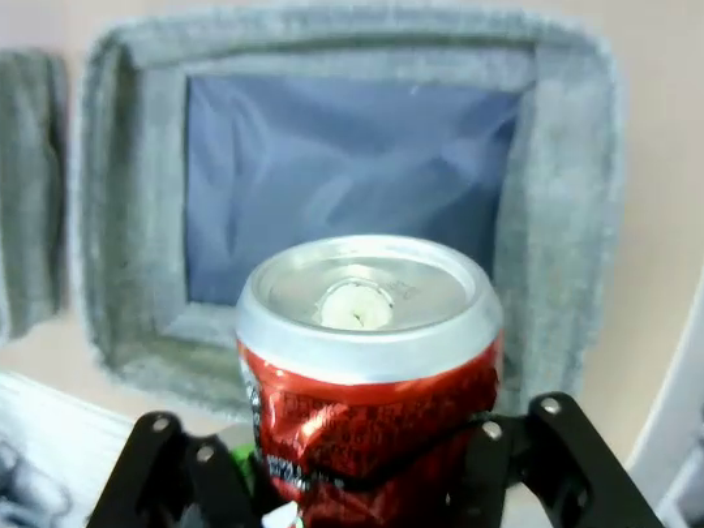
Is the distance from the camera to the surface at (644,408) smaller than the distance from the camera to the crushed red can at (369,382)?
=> nope
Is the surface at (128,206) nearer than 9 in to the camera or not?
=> nope
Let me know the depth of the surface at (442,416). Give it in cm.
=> 10.3 cm
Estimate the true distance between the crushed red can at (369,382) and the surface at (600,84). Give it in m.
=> 0.176 m
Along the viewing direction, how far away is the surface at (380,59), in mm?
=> 257 mm
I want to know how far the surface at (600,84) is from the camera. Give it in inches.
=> 7.3 in
